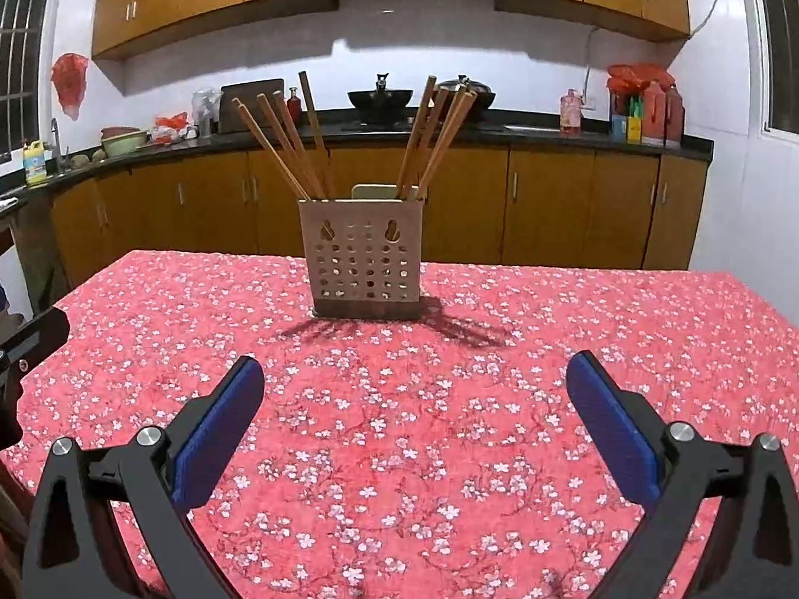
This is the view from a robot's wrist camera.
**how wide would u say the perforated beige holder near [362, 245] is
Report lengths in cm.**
Around 13cm across.

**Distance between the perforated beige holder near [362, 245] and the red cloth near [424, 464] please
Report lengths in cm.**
Looks like 23cm.

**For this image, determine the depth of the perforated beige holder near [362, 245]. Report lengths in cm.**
Approximately 39cm.

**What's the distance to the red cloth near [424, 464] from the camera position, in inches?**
It's roughly 9in from the lens.

